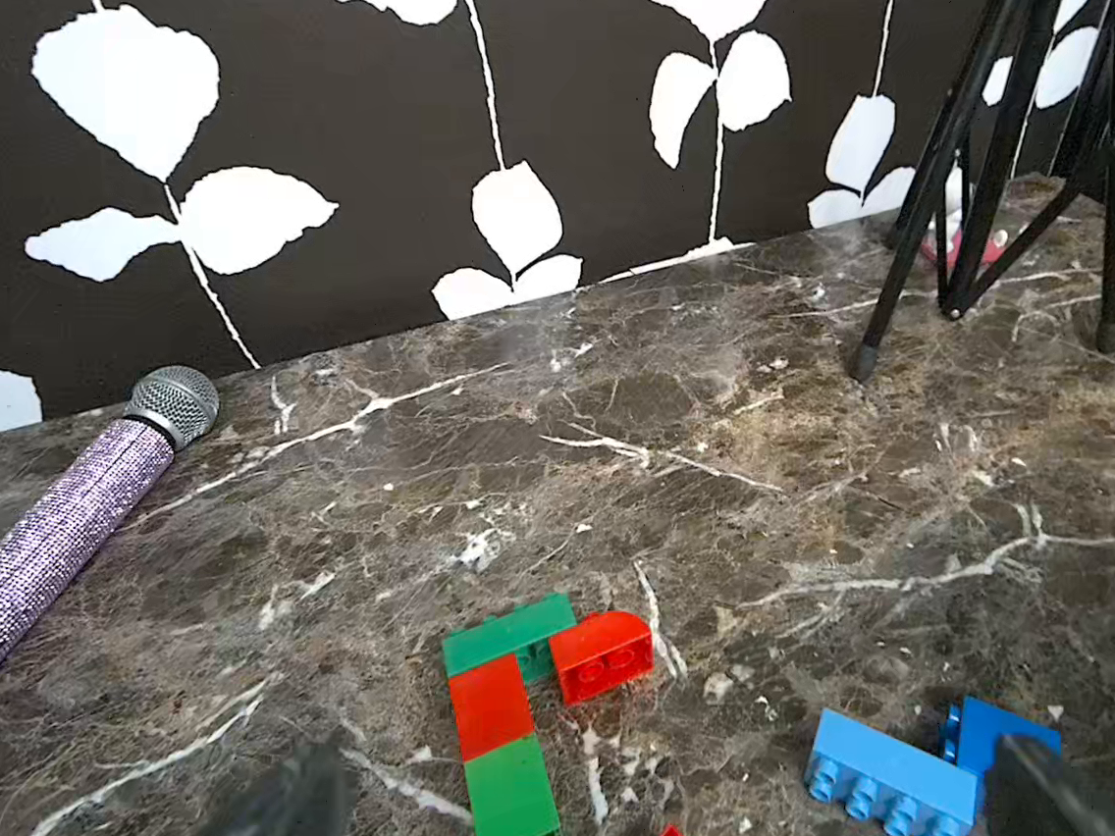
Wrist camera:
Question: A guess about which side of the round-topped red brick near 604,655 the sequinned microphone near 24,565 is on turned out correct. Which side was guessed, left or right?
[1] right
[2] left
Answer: [2] left

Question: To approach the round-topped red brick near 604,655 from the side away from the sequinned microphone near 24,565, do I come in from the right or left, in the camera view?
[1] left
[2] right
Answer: [2] right

